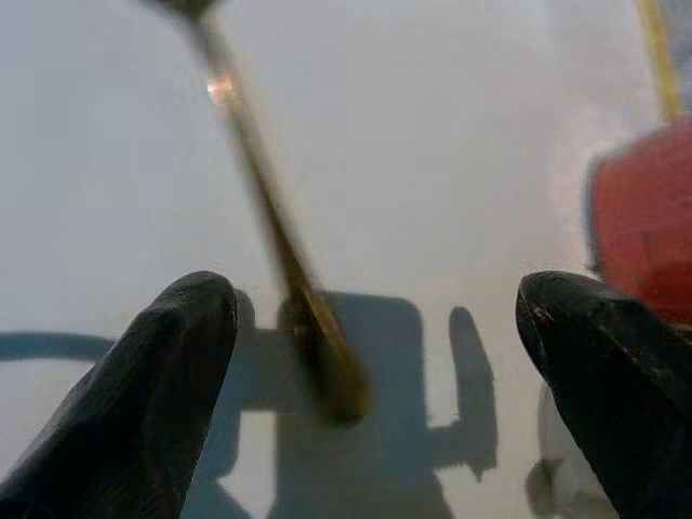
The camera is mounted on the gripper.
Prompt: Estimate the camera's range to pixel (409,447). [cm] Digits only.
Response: 13

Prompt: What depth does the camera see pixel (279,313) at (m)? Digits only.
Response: 0.12

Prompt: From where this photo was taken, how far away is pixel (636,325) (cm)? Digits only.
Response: 7

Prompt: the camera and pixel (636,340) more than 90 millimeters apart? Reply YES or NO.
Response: NO

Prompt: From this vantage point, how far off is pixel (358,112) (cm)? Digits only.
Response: 14

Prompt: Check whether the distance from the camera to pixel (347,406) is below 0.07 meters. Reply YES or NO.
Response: NO

